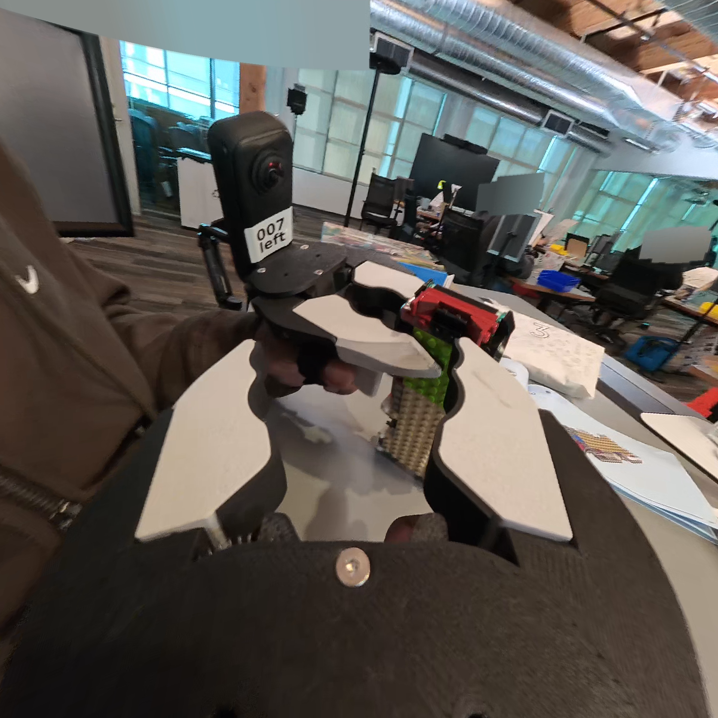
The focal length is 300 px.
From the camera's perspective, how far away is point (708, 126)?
4.41 meters

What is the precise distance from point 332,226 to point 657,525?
716 millimetres

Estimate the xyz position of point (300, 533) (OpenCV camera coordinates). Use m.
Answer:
(-0.039, 0.116, 0.200)

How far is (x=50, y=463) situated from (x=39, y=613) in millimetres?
130

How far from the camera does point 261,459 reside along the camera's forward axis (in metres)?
0.07

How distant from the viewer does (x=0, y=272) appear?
0.470ft

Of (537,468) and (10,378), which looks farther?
(10,378)

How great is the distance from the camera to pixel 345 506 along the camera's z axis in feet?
0.74

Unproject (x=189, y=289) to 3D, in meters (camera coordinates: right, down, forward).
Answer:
(-1.278, -0.523, 2.270)

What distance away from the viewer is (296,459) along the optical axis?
248 millimetres

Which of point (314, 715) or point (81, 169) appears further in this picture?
point (81, 169)

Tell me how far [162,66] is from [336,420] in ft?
19.05

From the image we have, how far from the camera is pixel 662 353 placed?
124.54 inches

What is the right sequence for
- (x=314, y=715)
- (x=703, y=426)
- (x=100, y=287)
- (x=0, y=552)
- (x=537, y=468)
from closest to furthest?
(x=314, y=715), (x=537, y=468), (x=0, y=552), (x=100, y=287), (x=703, y=426)

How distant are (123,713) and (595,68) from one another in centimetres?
633.1

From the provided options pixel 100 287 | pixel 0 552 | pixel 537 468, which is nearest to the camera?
pixel 537 468

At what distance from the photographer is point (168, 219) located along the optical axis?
11.972 ft

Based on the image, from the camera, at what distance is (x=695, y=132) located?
4.45 metres

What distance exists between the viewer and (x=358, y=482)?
0.24 meters

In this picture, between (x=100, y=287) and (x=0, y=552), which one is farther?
(x=100, y=287)

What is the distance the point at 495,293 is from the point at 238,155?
2.875 ft

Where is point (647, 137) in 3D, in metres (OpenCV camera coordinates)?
(4.769, -3.657, 4.980)

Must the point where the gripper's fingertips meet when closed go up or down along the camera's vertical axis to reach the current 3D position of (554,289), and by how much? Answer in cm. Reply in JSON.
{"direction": "up", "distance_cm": 51.8}

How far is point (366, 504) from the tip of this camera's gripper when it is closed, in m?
0.15

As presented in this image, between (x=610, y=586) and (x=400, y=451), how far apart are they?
0.17 m

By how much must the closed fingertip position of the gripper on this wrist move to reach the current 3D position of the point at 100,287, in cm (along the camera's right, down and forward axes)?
(-26.5, -6.5, 16.6)

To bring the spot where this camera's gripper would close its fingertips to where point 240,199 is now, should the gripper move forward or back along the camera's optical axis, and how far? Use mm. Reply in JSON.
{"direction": "forward", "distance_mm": 29}
